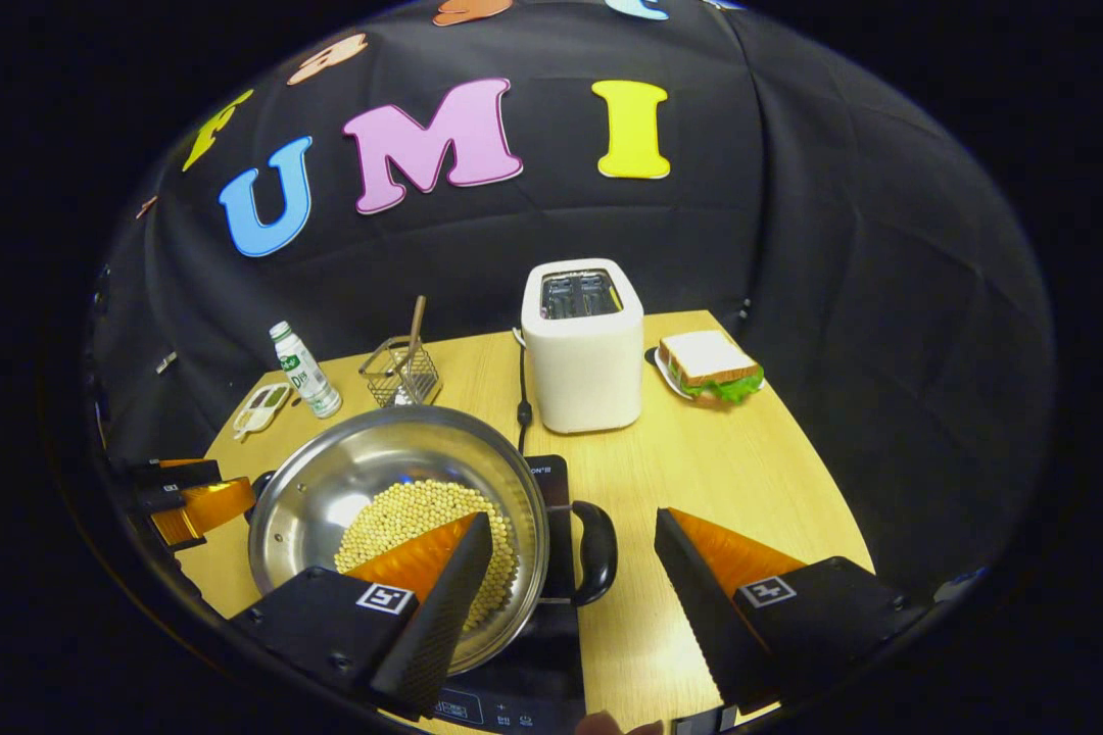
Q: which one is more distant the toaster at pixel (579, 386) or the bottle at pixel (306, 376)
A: Seen from the camera, of the toaster at pixel (579, 386) and the bottle at pixel (306, 376) the further one is the bottle.
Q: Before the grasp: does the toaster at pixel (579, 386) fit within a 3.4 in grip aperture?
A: No.
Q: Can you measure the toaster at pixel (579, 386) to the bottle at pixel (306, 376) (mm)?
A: distance from the toaster at pixel (579, 386) to the bottle at pixel (306, 376) is roughly 471 mm
